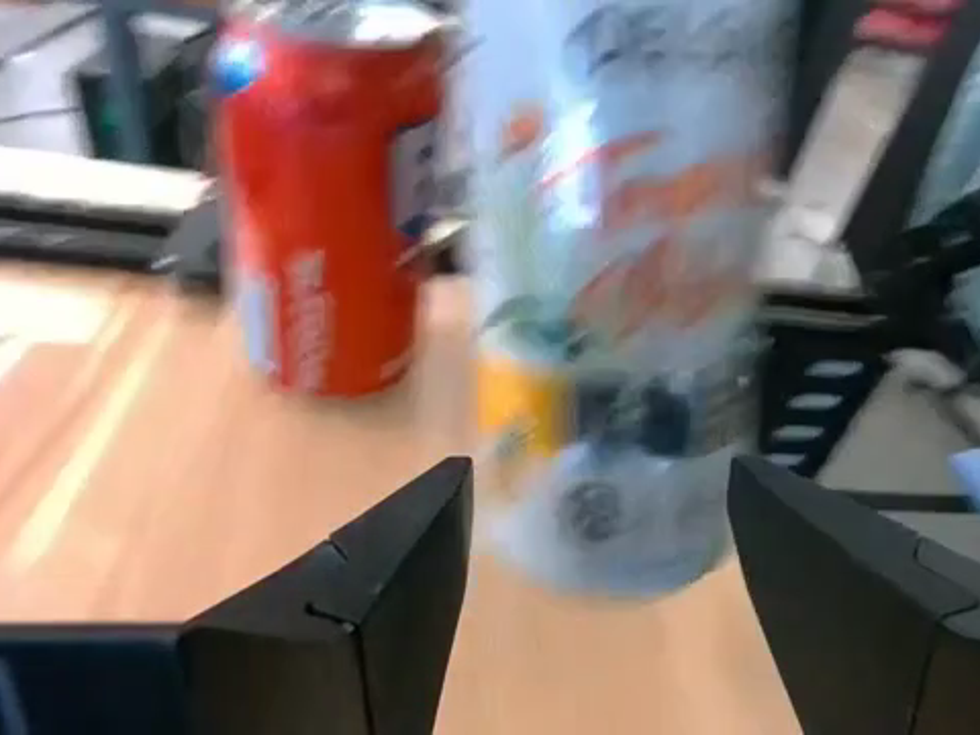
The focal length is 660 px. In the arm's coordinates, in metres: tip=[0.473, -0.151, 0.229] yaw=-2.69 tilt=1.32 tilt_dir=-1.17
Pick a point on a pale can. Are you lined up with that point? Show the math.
Pale can: at (627, 307)
Going straight down, the gripper lands at: (577, 581)
Error right in the image ≈ -0.002 m
Error up in the image ≈ 0.017 m
Image right, in the arm's axes = (cos(yaw), sin(yaw)) = (cos(-2.69), sin(-2.69)) = (-0.900, -0.436)
Image up, in the arm's axes = (-sin(yaw), cos(yaw)) = (0.436, -0.900)
Move = error right · image right + error up · image up = -0.002 · (-0.900, -0.436) + 0.017 · (0.436, -0.900) = (0.009, -0.014) m
Target = tip + move = (0.473, -0.151) + (0.009, -0.014) = (0.482, -0.165) m
Length of the move = √(0.009² + (-0.014)²) = 0.017 m
Lined up (within 0.02 m)? 0.017 < 0.02, so yes
